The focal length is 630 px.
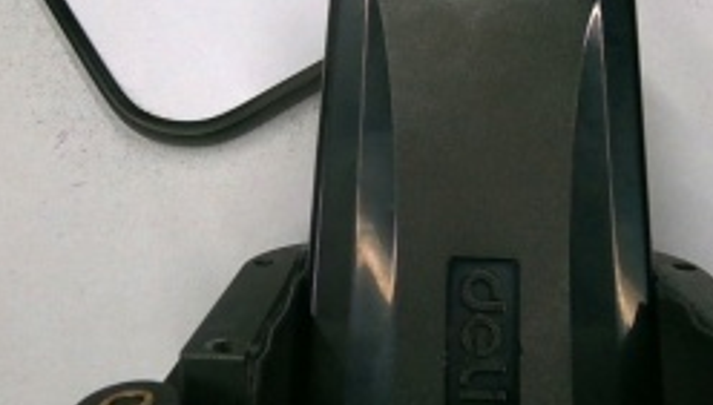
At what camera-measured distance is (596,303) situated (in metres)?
0.07

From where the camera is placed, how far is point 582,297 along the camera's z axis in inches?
2.90

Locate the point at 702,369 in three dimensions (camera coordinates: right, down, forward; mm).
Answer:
(38, 18, 65)

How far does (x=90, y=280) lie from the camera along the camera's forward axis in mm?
118

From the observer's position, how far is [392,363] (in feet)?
0.24

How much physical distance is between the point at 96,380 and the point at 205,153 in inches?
1.83

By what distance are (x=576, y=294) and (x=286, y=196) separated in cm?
6.4

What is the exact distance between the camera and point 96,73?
0.425ft

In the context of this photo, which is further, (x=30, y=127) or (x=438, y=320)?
(x=30, y=127)

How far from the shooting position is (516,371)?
7.1 centimetres

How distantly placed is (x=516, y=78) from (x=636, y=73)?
17 mm

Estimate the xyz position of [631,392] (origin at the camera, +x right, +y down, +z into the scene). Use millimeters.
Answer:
(33, 22, 71)

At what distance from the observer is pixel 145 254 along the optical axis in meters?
0.12

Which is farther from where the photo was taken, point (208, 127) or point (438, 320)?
point (208, 127)

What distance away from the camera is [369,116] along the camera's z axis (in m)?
0.08

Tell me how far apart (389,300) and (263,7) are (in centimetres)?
8.1

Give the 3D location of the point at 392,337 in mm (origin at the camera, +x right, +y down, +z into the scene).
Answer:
(4, 16, 73)

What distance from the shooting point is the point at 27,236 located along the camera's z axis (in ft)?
0.40

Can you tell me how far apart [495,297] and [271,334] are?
27 millimetres

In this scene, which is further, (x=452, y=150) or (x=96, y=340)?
(x=96, y=340)

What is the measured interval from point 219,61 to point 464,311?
0.08 m
